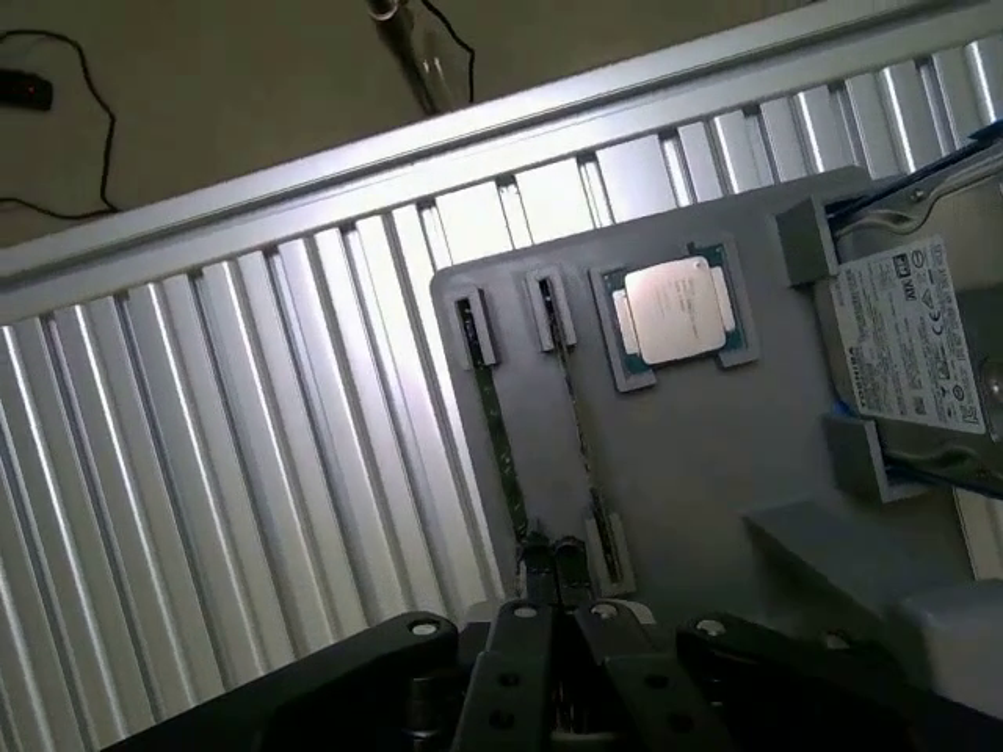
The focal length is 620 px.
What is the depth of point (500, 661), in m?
0.089
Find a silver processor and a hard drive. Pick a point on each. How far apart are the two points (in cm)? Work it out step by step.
Silver processor: pixel (677, 307), depth ≈ 26.6 cm
Hard drive: pixel (917, 336), depth ≈ 20.1 cm
Offset across the image ≈ 6.3 cm
Depth offset = 26.6 - 20.1 = 6.5 cm
Straight-line distance = √(offset across the image² + depth offset²) = √(6.3² + 6.5²) = 9.1 cm
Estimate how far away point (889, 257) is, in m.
0.207
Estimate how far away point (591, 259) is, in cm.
28.2
